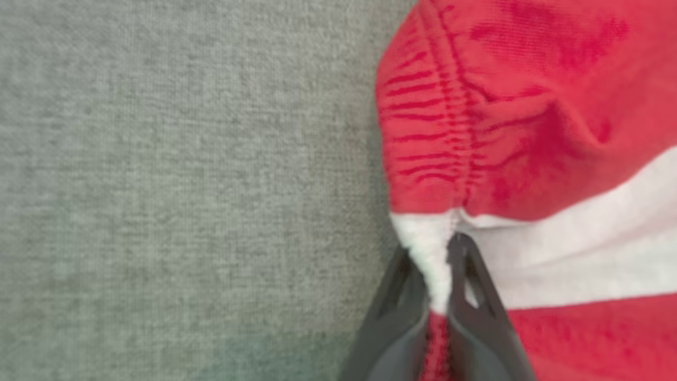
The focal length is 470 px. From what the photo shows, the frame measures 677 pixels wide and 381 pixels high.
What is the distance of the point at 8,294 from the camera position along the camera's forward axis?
0.288 ft

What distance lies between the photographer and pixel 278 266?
3.75 inches

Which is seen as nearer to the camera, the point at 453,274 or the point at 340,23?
the point at 453,274

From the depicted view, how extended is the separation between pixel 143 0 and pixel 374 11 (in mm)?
50

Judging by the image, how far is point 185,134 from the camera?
100 millimetres

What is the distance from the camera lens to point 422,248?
8.5cm

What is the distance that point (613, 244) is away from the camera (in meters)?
0.100

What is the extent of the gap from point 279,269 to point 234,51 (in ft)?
0.157

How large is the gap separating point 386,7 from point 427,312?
76mm

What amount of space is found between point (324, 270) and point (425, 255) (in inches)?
0.88

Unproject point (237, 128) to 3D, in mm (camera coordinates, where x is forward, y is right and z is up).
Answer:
(102, -20, 13)

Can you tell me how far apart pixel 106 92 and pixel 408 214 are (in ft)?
0.207

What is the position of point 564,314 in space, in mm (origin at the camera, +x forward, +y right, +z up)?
(100, 52, -28)

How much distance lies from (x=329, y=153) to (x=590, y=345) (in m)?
0.075

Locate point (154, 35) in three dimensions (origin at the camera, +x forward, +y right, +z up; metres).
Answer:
(0.105, -0.037, 0.032)

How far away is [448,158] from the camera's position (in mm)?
91

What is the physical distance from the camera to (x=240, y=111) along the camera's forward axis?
10.3 centimetres

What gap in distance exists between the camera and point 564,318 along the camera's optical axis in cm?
10.0

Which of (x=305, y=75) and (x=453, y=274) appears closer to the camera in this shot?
(x=453, y=274)

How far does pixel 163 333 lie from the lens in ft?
0.293
